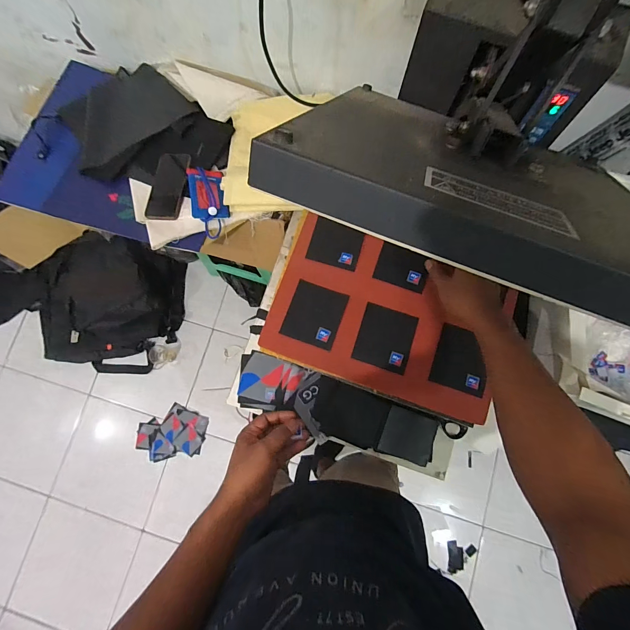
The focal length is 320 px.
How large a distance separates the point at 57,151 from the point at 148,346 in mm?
734

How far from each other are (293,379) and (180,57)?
776 mm

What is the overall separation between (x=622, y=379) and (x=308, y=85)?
2.857 feet

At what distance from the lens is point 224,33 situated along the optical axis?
670 mm

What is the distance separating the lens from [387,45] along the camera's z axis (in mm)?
588

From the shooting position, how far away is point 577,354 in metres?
0.491

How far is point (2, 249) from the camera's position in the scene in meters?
1.282

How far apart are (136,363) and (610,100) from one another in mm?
1549

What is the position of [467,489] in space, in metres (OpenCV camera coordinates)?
(0.562, 0.644, 1.172)

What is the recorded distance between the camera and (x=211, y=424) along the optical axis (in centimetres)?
123.9

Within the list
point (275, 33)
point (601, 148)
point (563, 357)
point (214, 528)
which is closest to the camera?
point (214, 528)

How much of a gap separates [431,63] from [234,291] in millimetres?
1005

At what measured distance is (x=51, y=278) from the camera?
1.262 meters

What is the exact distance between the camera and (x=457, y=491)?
3.898 feet

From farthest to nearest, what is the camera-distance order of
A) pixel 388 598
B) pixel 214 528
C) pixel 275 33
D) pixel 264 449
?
pixel 275 33 > pixel 264 449 > pixel 214 528 > pixel 388 598

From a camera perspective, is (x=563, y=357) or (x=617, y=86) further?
(x=617, y=86)

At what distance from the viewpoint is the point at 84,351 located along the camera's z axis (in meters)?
1.313

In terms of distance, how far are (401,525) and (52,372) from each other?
5.007ft

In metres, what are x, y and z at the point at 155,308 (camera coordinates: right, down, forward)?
(-0.623, -0.026, 1.241)

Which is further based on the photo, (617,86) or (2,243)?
(2,243)

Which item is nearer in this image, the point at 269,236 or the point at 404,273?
the point at 404,273

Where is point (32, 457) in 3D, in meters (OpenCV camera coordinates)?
(-1.186, 0.600, 1.334)

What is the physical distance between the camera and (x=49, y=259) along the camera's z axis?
4.158ft
